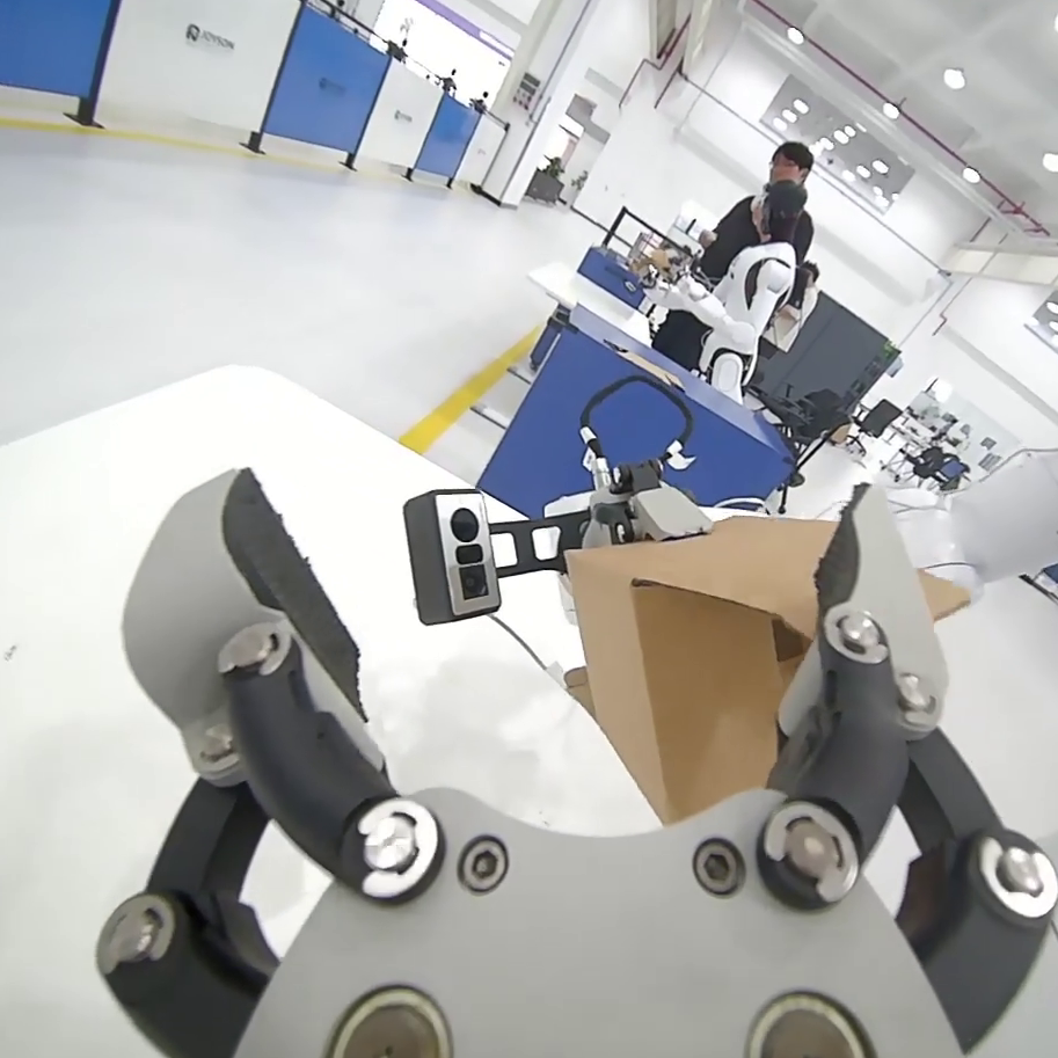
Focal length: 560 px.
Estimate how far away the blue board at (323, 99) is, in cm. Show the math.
True span ≈ 77.1 cm
Edges: (309, 142), (347, 29)
Span in pixels = √((347 - 309)² + (142 - 29)²) = 119 px
Depth = focal length × true span / span in pixels = 560 × 77.1 / 119 = 362.8 cm
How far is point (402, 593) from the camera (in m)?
0.51
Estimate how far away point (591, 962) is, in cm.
5.3
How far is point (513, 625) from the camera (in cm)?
55.5
